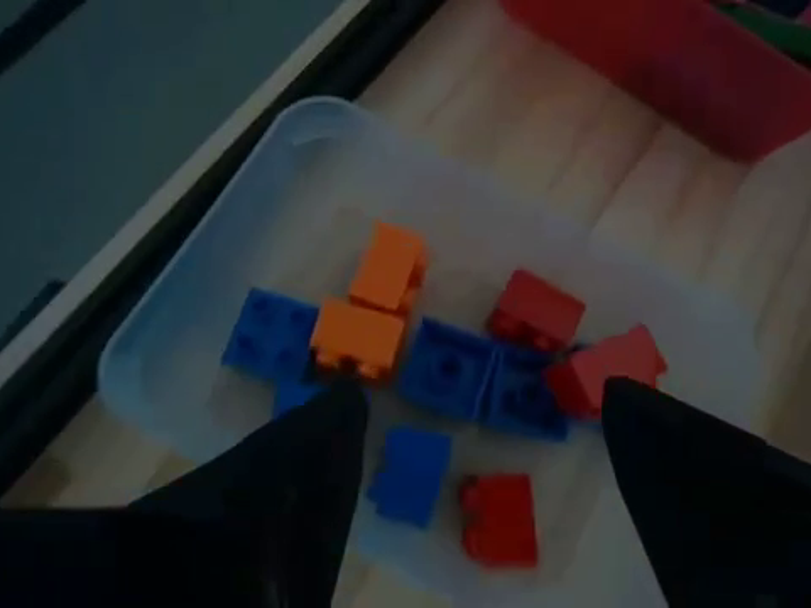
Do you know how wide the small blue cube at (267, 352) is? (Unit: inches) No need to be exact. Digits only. 1
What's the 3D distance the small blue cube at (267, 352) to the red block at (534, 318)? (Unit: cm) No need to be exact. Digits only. 10
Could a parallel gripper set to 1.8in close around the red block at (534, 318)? Yes.
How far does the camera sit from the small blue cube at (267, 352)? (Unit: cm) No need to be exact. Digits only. 21
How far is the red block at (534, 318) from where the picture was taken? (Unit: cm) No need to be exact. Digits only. 21
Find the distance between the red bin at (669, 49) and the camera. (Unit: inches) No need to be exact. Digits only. 10
